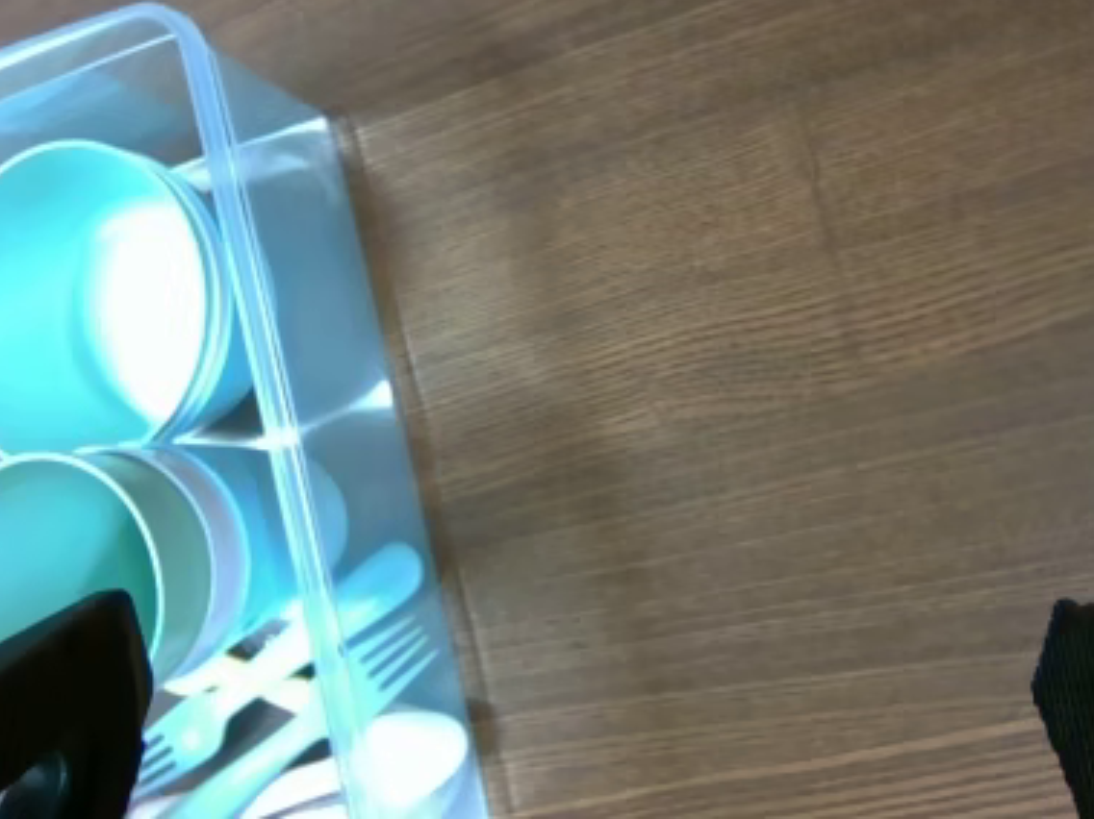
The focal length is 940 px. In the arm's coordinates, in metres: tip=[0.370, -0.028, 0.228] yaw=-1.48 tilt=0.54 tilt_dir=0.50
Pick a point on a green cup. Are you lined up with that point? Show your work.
Green cup: pixel (70, 526)
Spot straight below the gripper: (777, 438)
Error right in the picture ≈ -0.209 m
Error up in the picture ≈ -0.025 m
Picture right, in the arm's axes = (cos(yaw), sin(yaw)) = (cos(-1.48), sin(-1.48)) = (0.091, -0.996)
Picture up, in the arm's axes = (-sin(yaw), cos(yaw)) = (0.996, 0.091)
Move = error right × picture right + error up × picture up = -0.209 × (0.091, -0.996) + (-0.025) × (0.996, 0.091) = (-0.044, 0.206) m
Target = tip + move = (0.370, -0.028) + (-0.044, 0.206) = (0.326, 0.178) m
Length of the move = √((-0.044)² + 0.206²) = 0.211 m
Lined up (within 0.02 m)? 0.211 ≥ 0.02, so no
